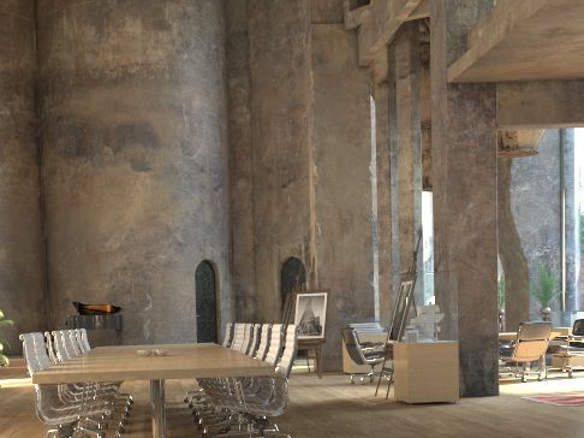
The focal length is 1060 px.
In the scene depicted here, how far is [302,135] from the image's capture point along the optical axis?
27.5 metres

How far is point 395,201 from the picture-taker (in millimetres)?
21730

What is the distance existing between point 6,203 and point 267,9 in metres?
8.31

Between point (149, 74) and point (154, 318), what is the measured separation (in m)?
5.99

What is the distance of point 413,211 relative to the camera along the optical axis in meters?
19.7

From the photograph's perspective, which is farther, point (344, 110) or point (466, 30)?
point (344, 110)

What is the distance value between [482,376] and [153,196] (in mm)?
14572

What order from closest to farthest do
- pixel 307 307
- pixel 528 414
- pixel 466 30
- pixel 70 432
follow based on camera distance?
pixel 70 432, pixel 528 414, pixel 466 30, pixel 307 307

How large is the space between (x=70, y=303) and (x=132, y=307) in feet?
5.82

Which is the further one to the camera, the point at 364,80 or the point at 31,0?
the point at 31,0

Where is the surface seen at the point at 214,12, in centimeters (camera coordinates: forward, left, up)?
(2828, 203, 519)

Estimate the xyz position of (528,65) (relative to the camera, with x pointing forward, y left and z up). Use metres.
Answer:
(12.98, -2.67, 1.70)

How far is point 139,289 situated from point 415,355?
582 inches

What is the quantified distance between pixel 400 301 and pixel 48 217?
65.0ft

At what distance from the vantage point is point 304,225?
27326mm

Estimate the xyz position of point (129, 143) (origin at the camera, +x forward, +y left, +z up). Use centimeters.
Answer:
(2655, 403, 185)

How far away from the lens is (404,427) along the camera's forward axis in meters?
9.94

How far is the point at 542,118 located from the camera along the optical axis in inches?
543

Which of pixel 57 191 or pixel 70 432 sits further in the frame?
pixel 57 191

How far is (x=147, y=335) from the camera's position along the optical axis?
85.8 feet

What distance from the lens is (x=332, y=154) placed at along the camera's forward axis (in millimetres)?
20548

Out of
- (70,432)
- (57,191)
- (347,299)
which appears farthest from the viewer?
(57,191)

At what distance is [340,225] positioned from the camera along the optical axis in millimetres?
20448
